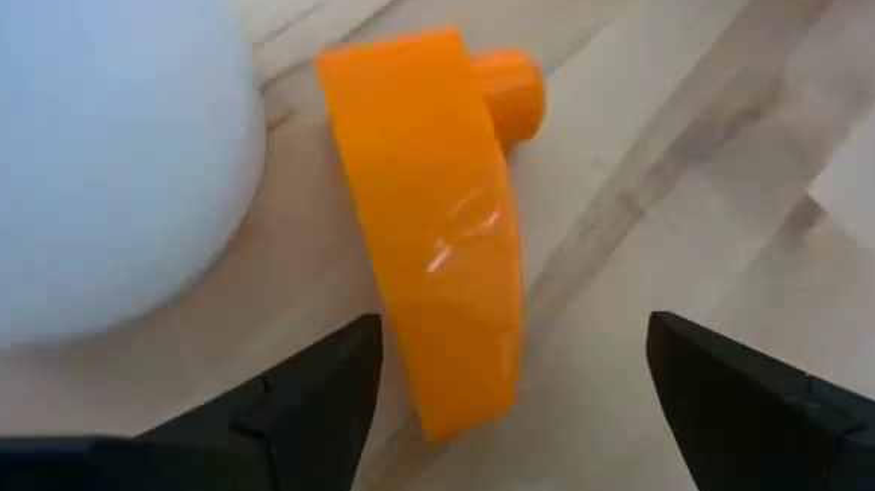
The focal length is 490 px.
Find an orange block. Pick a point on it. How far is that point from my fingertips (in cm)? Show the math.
Where the fingertips would meet: at (519, 331), depth ≈ 11.0 cm
Orange block: at (435, 213), depth ≈ 10.9 cm
Ahead = object depth − fingertip depth = 10.9 − 11.0 = -0.1 cm
Right of the fingertips ≈ -1.9 cm
Down from the fingertips ≈ -2.6 cm
Total distance = √(ahead² + right² + down²) = √((-0.1)² + (-1.9)² + (-2.6)²) = 3.2 cm
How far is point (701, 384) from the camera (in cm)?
8.4
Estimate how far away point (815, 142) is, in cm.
16.5
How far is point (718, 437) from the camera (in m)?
0.080
